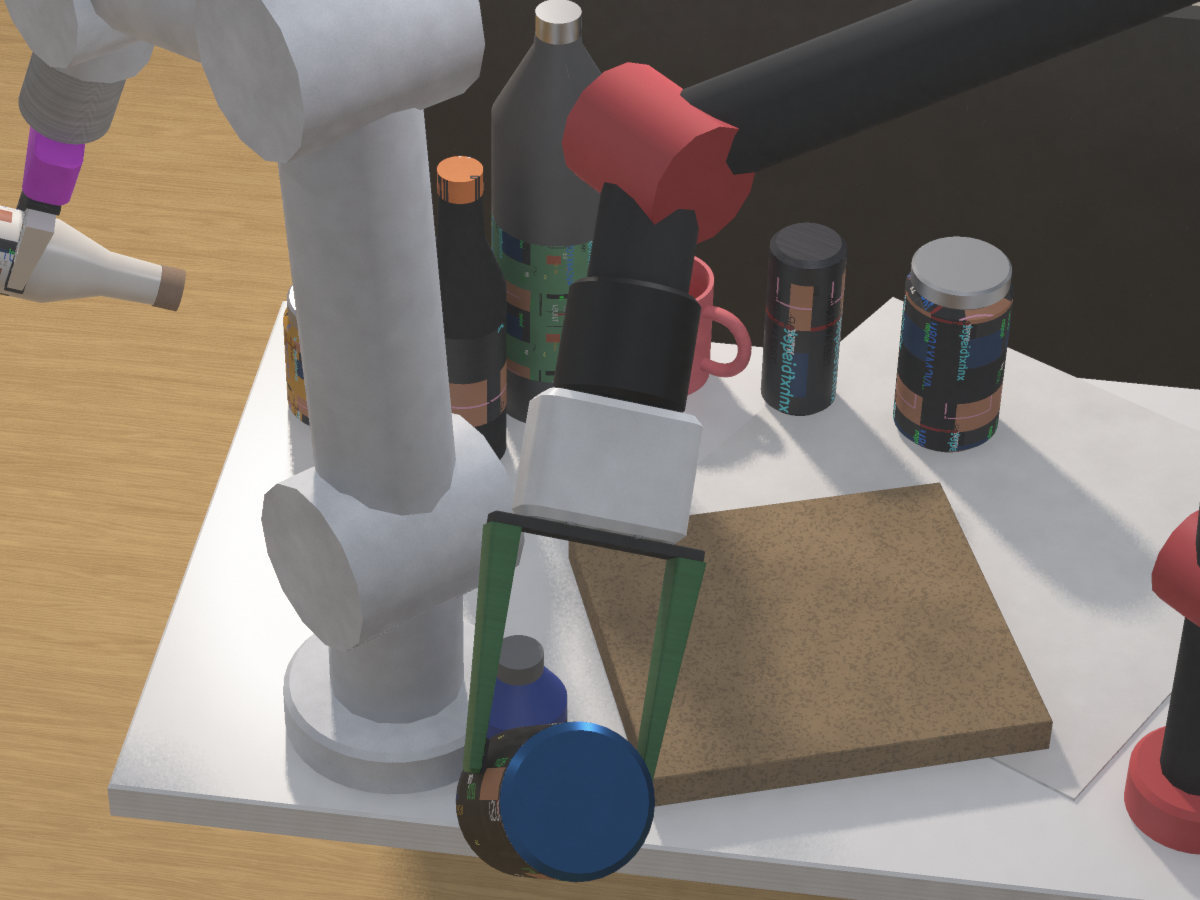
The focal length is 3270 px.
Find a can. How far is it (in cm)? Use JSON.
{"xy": [557, 802], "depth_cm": 150.5}
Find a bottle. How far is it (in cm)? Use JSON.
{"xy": [471, 302], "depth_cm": 215.2}
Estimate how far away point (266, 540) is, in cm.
196.3
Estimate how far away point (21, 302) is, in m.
3.441
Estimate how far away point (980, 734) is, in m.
2.014
